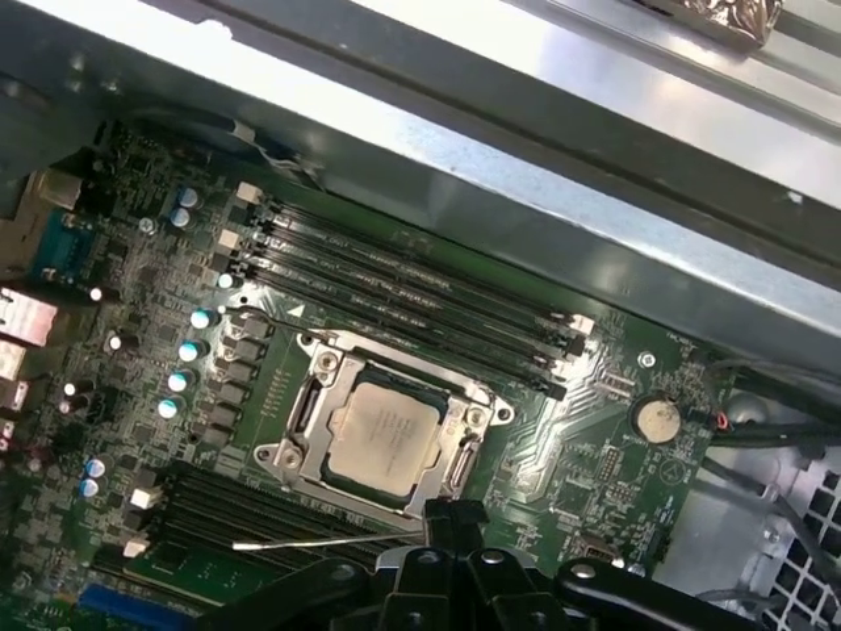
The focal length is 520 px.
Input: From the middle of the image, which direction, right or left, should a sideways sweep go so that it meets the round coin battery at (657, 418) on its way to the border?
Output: Right
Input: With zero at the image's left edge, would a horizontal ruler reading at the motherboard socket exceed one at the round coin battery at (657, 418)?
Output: No
